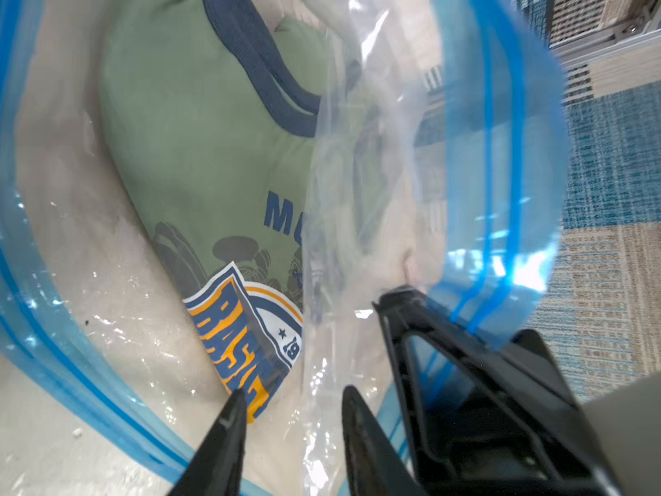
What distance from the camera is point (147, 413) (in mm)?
140

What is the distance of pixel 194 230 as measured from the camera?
0.514ft

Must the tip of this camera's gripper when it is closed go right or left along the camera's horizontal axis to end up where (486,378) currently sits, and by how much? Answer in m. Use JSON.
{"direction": "right", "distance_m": 0.071}

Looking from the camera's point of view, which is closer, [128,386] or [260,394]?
[128,386]

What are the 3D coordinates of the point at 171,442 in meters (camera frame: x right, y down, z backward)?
(-0.091, 0.104, -0.150)

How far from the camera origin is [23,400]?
0.099 m

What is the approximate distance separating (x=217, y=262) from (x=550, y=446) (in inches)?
6.73

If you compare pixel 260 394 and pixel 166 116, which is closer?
pixel 166 116

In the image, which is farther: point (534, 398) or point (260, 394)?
point (260, 394)

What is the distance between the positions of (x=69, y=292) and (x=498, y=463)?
194mm

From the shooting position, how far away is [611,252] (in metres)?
0.545

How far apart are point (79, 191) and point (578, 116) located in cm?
77.5

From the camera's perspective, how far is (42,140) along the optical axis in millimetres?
105

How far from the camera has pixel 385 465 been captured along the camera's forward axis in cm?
6.8

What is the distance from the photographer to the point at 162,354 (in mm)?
148

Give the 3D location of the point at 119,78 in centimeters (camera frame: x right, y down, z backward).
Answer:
(-10.6, -8.0, -12.5)

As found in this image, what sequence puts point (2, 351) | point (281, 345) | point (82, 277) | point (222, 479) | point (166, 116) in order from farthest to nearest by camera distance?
point (281, 345) > point (166, 116) > point (82, 277) > point (2, 351) > point (222, 479)

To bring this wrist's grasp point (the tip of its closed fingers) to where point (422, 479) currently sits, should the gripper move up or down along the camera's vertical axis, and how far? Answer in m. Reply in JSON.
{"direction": "down", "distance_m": 0.046}

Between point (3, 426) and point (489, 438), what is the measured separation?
19.3 centimetres

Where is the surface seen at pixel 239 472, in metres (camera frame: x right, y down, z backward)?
(-0.021, 0.048, -0.062)

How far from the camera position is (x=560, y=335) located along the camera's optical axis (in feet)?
1.868

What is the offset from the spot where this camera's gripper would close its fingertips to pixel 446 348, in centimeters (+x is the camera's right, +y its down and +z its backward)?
(5.7, -1.1, -2.2)

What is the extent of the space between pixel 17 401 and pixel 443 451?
6.98 inches

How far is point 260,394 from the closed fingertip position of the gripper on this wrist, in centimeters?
12.3

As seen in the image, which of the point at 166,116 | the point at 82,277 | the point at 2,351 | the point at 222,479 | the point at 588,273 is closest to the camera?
the point at 222,479

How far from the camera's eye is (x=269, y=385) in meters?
0.209

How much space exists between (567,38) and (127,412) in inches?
31.72
